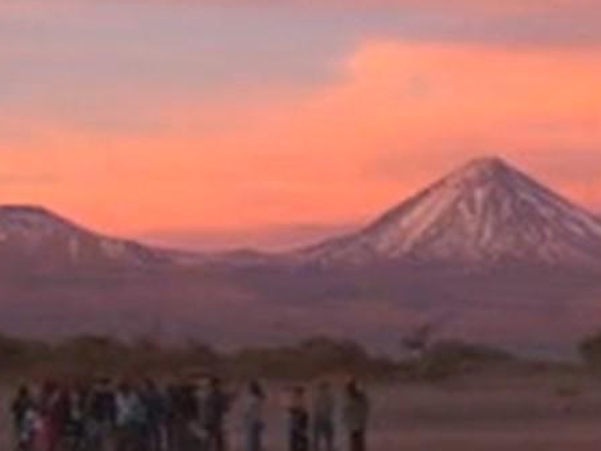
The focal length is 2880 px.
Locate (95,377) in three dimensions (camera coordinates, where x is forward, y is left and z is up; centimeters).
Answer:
(5689, 405, -300)

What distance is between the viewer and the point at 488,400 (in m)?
72.1

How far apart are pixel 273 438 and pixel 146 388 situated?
8.50 meters

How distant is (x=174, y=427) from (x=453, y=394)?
3169cm

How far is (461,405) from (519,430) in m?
11.7

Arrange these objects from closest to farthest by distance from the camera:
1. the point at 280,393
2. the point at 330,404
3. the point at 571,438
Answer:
the point at 330,404
the point at 571,438
the point at 280,393

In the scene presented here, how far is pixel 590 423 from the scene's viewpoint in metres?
60.2

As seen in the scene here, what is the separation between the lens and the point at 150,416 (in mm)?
46221

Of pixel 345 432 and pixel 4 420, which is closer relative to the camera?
pixel 345 432

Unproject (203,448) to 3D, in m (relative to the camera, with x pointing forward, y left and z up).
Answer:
(46.01, 1.55, -3.57)

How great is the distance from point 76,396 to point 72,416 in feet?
4.30

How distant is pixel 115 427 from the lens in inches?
1846

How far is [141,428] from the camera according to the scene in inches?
1817

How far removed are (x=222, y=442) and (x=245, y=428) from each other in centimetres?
87

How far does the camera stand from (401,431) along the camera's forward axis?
190 ft

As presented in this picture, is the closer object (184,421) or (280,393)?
(184,421)

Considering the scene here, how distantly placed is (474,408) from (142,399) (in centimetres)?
2257

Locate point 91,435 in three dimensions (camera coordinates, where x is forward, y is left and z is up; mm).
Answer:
(47153, 3423, -3436)

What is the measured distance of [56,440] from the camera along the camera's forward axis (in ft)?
156

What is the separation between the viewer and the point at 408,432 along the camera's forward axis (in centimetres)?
5716

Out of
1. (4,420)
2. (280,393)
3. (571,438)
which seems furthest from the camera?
(280,393)

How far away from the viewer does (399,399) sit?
74.3 meters

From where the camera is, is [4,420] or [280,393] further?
[280,393]
